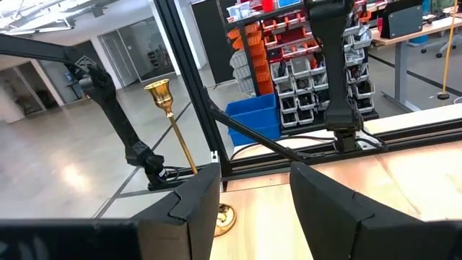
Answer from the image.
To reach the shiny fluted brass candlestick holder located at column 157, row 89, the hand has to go left.
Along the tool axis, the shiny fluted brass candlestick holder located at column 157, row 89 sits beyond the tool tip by 18 cm.
